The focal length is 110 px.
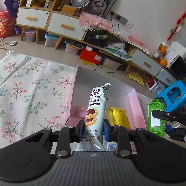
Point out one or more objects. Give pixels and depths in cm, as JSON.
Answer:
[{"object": "yellow packet", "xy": [120, 117], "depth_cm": 30.8}, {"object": "blue stool", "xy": [175, 95], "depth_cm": 131.0}, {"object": "pink box", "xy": [136, 103], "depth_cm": 37.9}, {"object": "pale blue cookie packet", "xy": [96, 111], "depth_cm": 14.2}, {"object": "floral cloth", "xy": [23, 93], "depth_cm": 23.9}, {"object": "green packet", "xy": [155, 129], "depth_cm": 17.3}]

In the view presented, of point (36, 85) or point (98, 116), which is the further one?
point (36, 85)

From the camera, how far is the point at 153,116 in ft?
0.615

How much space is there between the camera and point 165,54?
1.092 metres

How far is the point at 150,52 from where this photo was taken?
109.3 cm

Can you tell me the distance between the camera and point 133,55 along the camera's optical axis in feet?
3.380

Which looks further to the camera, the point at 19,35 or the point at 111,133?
the point at 19,35

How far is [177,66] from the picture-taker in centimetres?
103.6

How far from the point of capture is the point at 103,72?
108.4 cm

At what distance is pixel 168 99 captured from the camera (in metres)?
1.157

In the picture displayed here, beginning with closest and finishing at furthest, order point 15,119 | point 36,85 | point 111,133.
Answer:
point 111,133 < point 15,119 < point 36,85

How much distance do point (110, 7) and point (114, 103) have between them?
108.2cm

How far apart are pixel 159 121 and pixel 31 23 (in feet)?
3.875

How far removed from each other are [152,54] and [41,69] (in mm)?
1240

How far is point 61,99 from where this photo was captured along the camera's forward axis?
0.283 metres

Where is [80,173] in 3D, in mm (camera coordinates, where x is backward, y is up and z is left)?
(-42, -40, 6)

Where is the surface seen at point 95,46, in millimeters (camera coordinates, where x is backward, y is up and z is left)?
(-977, 452, -20)

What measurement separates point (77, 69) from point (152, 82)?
4.456 ft
